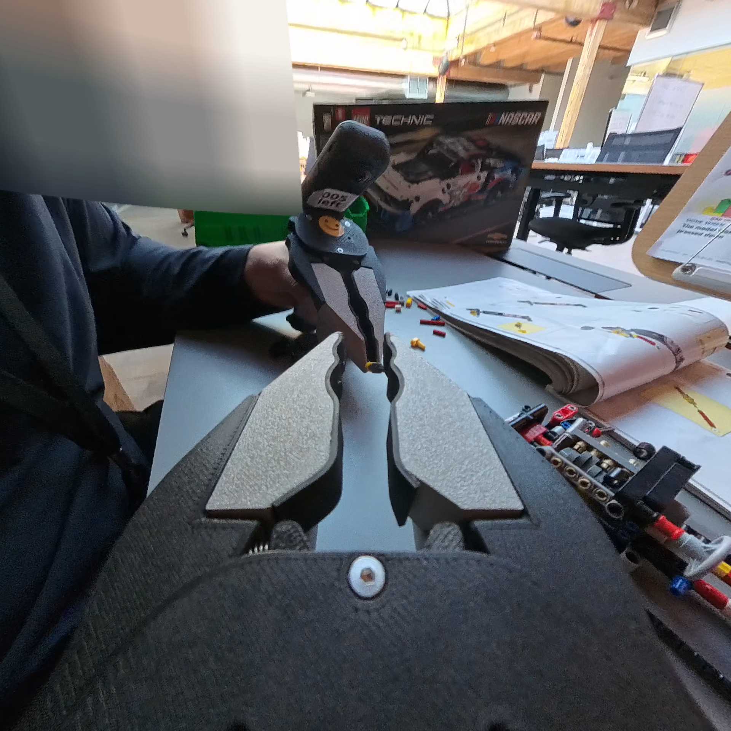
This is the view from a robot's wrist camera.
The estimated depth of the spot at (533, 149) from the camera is 23.9 inches.
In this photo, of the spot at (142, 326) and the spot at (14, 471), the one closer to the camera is the spot at (14, 471).
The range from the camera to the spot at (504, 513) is 2.5 inches.
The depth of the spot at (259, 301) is 14.4 inches.
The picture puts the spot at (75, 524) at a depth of 7.5 inches.
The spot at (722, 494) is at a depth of 7.6 inches.
